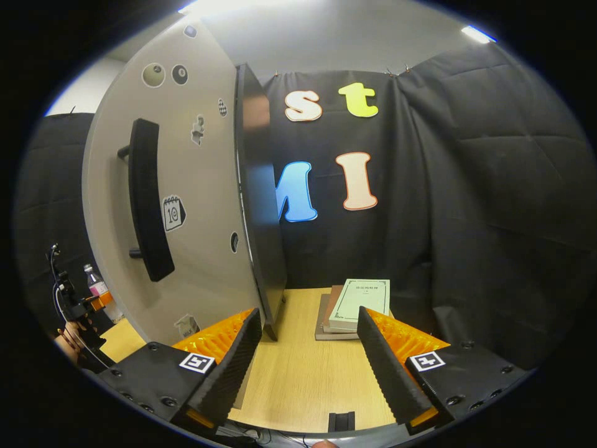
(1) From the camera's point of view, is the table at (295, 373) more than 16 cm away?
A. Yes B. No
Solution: A
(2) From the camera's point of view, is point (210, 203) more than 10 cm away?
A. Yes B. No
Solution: A
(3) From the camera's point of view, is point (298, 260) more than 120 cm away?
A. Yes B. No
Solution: B
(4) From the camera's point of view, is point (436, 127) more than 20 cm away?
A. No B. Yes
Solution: B
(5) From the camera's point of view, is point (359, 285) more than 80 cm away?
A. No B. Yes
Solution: A
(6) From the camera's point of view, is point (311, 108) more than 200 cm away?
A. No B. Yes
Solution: A
